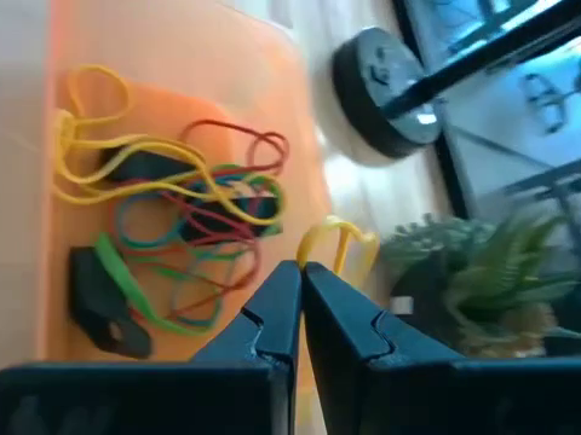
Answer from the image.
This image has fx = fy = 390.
Question: Please compute the straight-line distance between pixel <202, 193> and pixel <383, 266>. Use cm. Return JSON.
Answer: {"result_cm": 17.9}

Question: Which one is more distant from the lens: pixel <154, 193> or pixel <36, 255>? Return JSON.
Answer: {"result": "pixel <154, 193>"}

Question: Give an estimate of the distance between pixel <403, 53> and pixel <36, 255>. Use cm. Return JSON.
Answer: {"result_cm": 36.6}

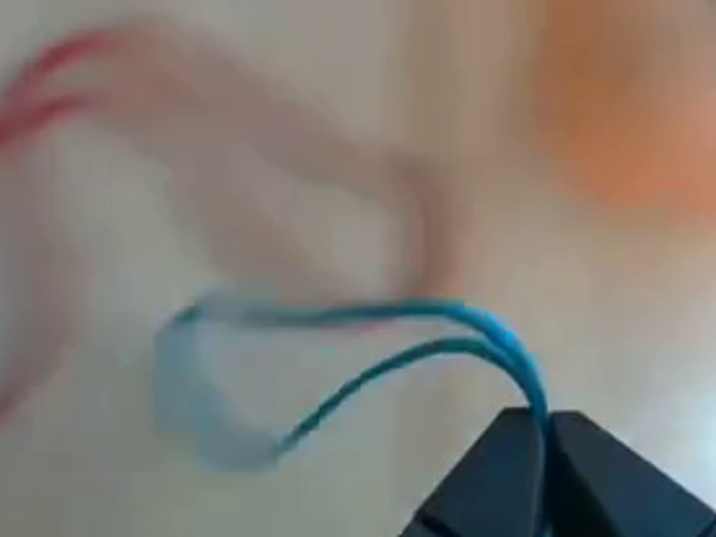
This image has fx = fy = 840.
Question: Please compute the straight-line distance between pixel <335, 177> and pixel <105, 450>. Use cm. Return JSON.
Answer: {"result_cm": 6.6}

Question: Which one is more distant from the lens: pixel <517, 167> or pixel <693, 42>? Return JSON.
Answer: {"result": "pixel <693, 42>"}

Question: Give an estimate of the distance between pixel <535, 317> and pixel <457, 29>. Use cm. Return JSON.
Answer: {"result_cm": 6.7}

